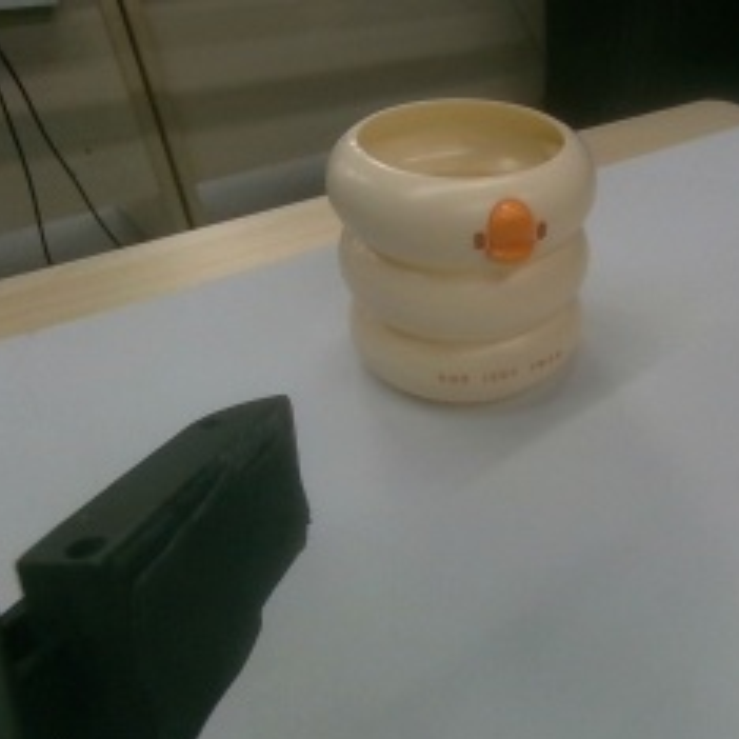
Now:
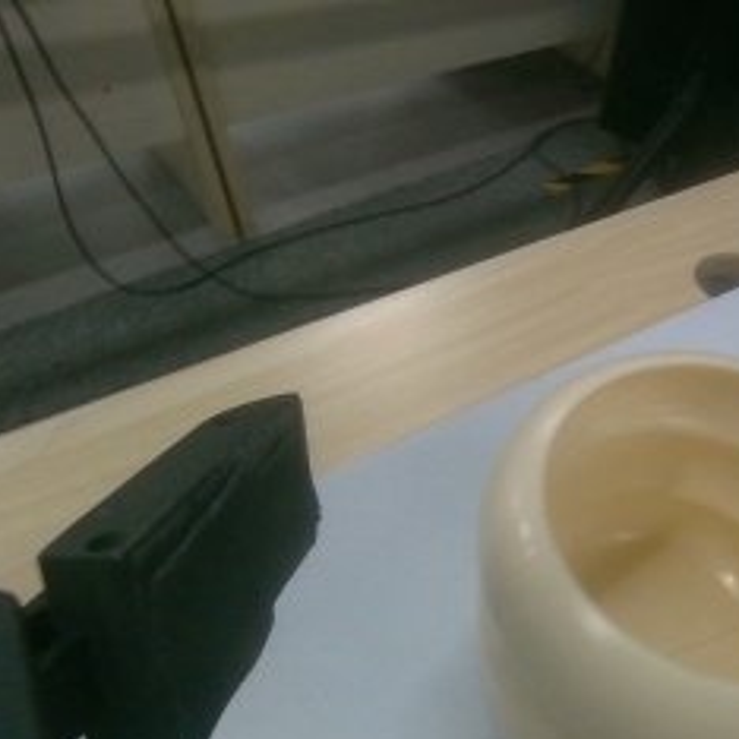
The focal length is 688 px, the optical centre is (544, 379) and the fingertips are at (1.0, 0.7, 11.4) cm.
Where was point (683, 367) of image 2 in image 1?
[451, 103]
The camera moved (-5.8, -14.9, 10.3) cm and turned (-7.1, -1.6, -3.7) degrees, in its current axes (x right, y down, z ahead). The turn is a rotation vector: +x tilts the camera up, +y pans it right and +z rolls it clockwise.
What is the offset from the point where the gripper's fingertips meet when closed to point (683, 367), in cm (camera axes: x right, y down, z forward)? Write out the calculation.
Same point in image 1: (451, 103)
Lens distortion: small
Without the rotation = (451, 103) rotated by (7.1, 1.6, 3.7) degrees = (487, -6)
Parallax in y = -6 - 367 = -373 px
Pixels from centre = -6 - 379 = -385 px
Depth = (focal length * move down - pixels from centre * move ahead) / parallax = (688 * (-14.9) - (-385) * 10.3) / (-373) = (-10251.2 - (-3965.5)) / (-373) = -6285.7 / (-373) = 16.9 cm
Right of the camera = (x - centre x) * depth / focal length = (683 - 544) * 16.9 / 688 = 3.4 cm
Down from the camera = (y - centre y) * depth / focal length = (367 - 379) * 16.9 / 688 = -0.3 cm
Offset = (right, down, depth) - fingertips = (3.4, -0.3, 16.9) - (1.0, 0.7, 11.4) = (2.4, -1.0, 5.5) cm
Between the fingers? no
